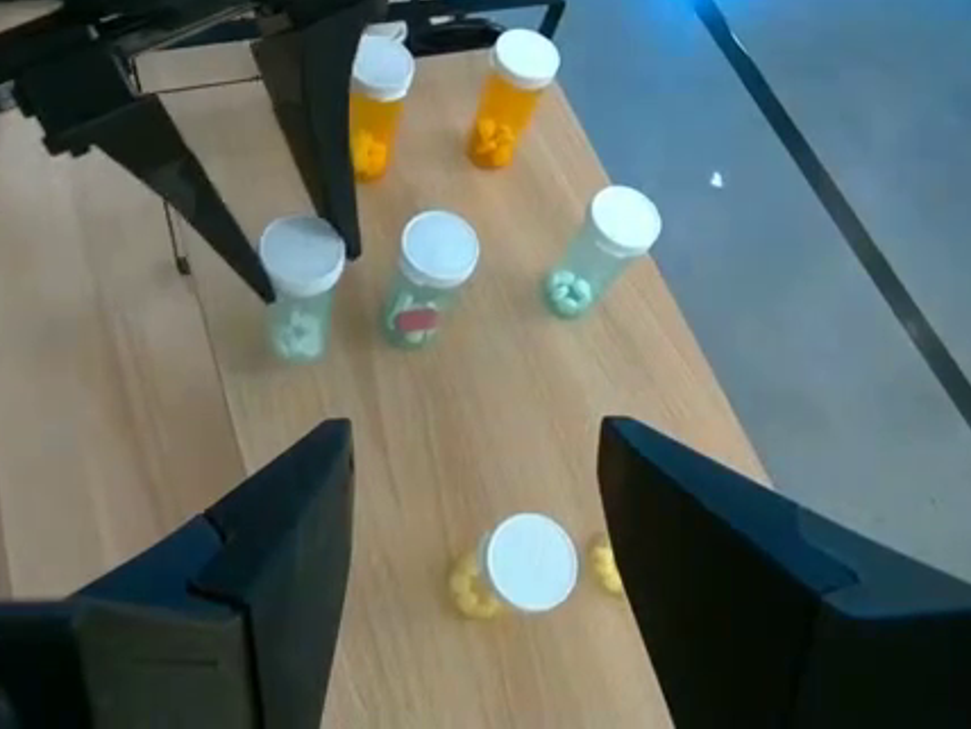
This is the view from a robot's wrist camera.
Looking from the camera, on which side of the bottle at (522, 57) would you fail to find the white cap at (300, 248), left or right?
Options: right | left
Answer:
right
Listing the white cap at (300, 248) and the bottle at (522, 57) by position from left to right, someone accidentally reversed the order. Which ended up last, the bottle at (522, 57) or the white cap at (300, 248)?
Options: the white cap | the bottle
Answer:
the white cap
